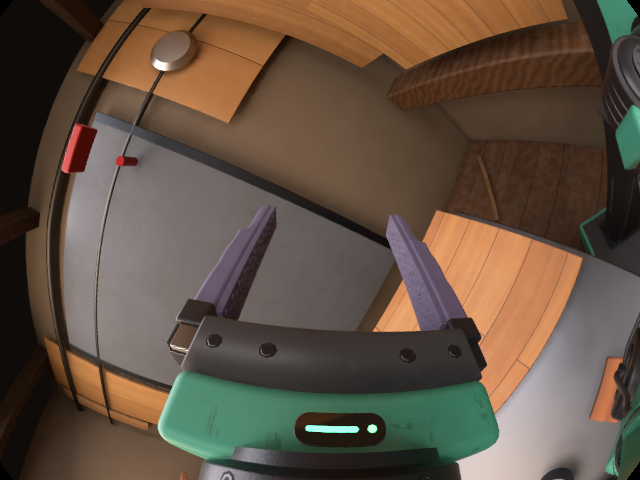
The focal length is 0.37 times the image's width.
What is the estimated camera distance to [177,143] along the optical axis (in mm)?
868

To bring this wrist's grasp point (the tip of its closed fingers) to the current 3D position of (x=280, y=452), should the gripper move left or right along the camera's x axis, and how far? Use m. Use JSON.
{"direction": "left", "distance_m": 0.016}

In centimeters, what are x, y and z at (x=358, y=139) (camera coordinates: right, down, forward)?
(21.5, -56.2, 121.9)

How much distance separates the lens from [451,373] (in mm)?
48

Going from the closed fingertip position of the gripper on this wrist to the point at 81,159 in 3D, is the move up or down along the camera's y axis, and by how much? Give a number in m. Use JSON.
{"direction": "up", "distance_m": 0.288}

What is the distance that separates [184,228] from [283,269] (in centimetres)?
54.9

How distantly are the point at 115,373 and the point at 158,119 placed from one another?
1774mm

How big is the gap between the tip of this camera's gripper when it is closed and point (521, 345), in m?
0.496

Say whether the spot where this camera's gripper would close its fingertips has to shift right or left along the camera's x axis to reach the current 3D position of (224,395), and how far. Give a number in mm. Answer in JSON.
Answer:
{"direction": "left", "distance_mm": 30}

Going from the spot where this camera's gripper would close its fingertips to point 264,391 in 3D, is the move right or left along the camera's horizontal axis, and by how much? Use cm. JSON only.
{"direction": "left", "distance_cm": 2.1}

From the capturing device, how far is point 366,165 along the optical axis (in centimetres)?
127.8

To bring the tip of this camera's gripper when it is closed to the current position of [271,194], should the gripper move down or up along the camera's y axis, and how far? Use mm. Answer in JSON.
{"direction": "up", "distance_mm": 203}

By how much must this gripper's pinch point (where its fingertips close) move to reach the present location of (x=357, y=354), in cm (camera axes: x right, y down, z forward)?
(0.1, 4.4, -11.2)

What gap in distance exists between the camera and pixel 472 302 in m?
0.476

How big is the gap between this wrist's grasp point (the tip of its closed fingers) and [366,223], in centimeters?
124.8

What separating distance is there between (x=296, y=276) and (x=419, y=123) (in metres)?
1.237

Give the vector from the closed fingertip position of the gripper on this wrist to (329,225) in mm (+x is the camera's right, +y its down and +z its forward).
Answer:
(41, -62, 1064)

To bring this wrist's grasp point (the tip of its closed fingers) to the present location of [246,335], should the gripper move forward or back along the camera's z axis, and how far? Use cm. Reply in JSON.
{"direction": "back", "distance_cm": 10.9}

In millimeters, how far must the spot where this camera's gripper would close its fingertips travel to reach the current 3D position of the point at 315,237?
1058

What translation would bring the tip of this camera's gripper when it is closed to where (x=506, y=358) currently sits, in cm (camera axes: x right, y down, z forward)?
(38.7, 26.6, 17.4)
